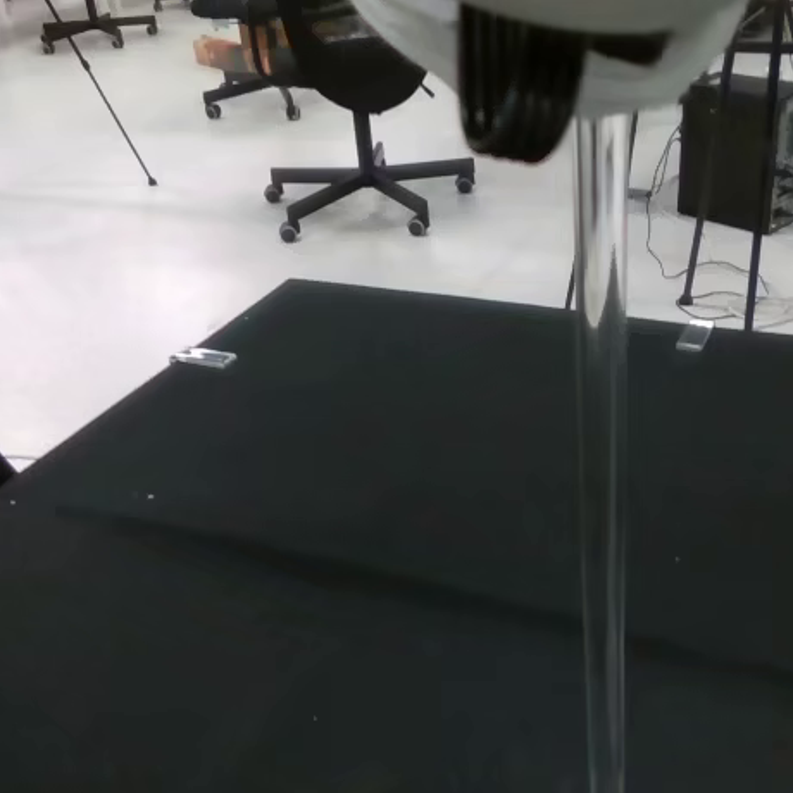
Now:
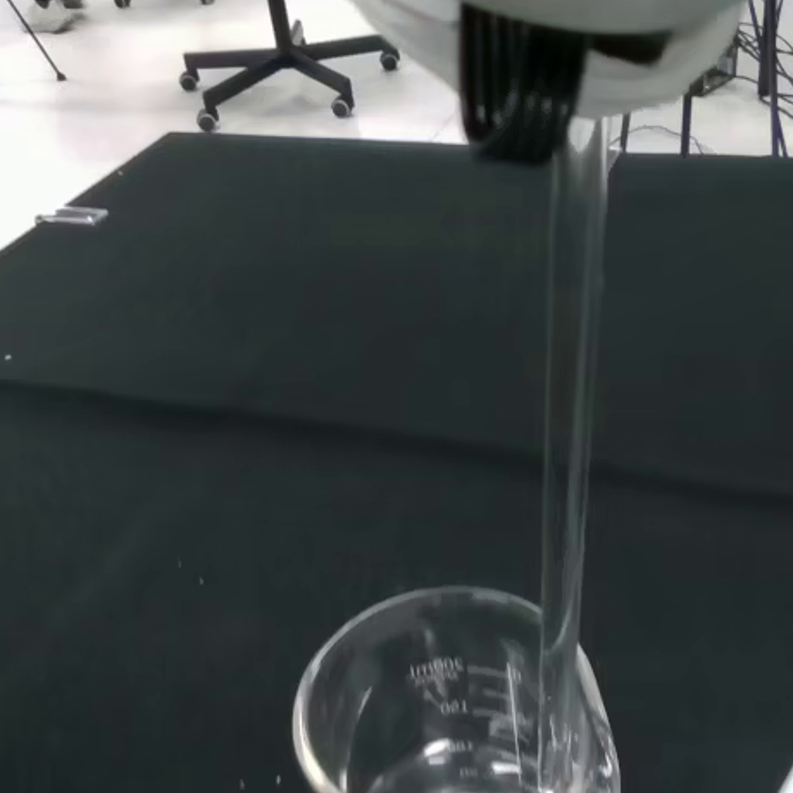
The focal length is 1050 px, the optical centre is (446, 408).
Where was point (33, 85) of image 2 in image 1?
[126, 188]
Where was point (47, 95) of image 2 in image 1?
[138, 199]
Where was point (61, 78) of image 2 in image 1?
[152, 183]
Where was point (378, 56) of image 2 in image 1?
[454, 179]
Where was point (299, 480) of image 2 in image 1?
[422, 640]
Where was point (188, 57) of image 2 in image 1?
[274, 172]
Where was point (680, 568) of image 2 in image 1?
[786, 762]
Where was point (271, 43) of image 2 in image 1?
[354, 163]
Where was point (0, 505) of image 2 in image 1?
[149, 645]
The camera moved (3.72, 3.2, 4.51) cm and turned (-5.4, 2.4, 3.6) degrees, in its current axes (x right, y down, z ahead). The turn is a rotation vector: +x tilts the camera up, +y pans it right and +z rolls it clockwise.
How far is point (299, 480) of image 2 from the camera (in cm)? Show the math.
In image 1: (422, 640)
Lens distortion: small
Without the rotation = (422, 640) rotated by (5.4, -2.4, -3.6) degrees = (390, 541)
Disparity in x = 390 − 299 = 91 px
Pixels from centre = 390 − 446 = -56 px
Depth = (focal length × move right − pixels from centre × move ahead) ÷ disparity = (1050 × 3.72 − (-56) × 4.51) ÷ 91 = (3906 − (-252.56)) ÷ 91 = 4158.56 ÷ 91 = 45.7 cm
